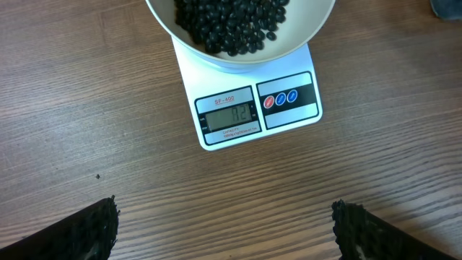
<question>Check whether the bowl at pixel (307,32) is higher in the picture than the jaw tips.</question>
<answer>Yes.</answer>
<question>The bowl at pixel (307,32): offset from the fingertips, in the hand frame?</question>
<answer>To get to the bowl at pixel (307,32): 6.6 cm right, 5.9 cm up and 15.0 cm forward.</answer>
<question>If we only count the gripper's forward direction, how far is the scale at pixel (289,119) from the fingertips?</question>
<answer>Close to 18.6 cm.</answer>
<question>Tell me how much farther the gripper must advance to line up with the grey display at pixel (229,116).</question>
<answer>About 17.9 cm, forward only.</answer>
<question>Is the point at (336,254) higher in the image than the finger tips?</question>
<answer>No.</answer>
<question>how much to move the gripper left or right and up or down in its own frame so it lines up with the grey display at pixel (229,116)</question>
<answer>The sideways and vertical offset from the gripper's axis to the grey display at pixel (229,116) is 0.2 cm left and 3.3 cm down.</answer>
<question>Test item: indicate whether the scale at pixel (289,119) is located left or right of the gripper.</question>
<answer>For the scale at pixel (289,119), it's right.</answer>
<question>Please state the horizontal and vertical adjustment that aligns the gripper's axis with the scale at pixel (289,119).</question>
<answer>The in-plane displacement from the gripper axis to the scale at pixel (289,119) amounts to 6.9 cm right and 3.9 cm down.</answer>
